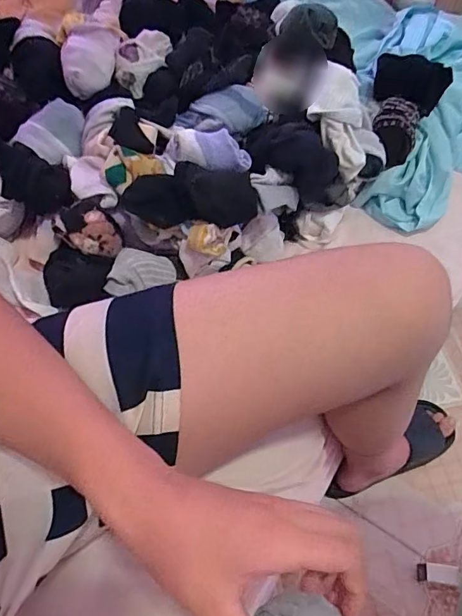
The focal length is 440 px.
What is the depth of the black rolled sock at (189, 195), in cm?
48.0
